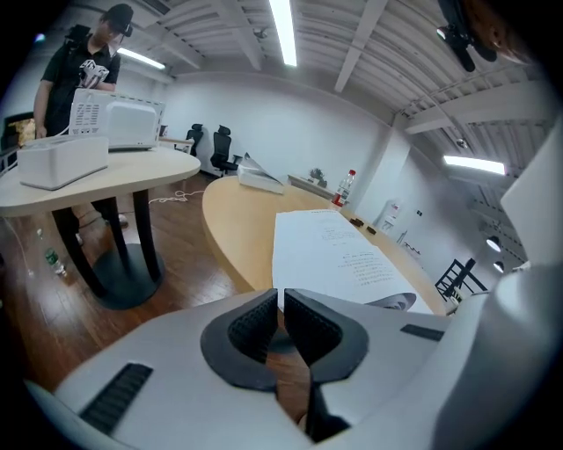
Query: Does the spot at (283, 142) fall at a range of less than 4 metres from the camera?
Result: yes
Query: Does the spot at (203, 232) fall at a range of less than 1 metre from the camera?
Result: no
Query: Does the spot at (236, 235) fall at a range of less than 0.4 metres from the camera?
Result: yes
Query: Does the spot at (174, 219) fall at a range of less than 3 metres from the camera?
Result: yes
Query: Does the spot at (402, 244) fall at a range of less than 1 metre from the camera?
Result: no
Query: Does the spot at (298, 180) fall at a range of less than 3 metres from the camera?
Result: yes
